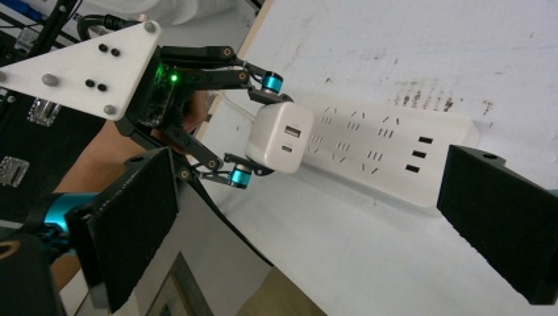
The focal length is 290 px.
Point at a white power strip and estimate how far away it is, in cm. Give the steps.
Location: (378, 145)
Edges: (363, 185), (395, 107)
Span in pixels = sqrt((395 - 363)^2 + (185 - 107)^2) = 84 px
Real span ≈ 8.5 cm
Depth = focal length * real span / span in pixels = 290 * 8.5 / 84 = 29.3 cm
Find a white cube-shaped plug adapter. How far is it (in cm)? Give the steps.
Location: (279, 134)
Edges: (268, 168), (290, 103)
Span in pixels = sqrt((290 - 268)^2 + (168 - 103)^2) = 69 px
Real span ≈ 4.6 cm
Depth = focal length * real span / span in pixels = 290 * 4.6 / 69 = 19.3 cm
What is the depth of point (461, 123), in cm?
23.5
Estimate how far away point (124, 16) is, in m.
1.587
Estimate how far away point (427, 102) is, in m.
0.296
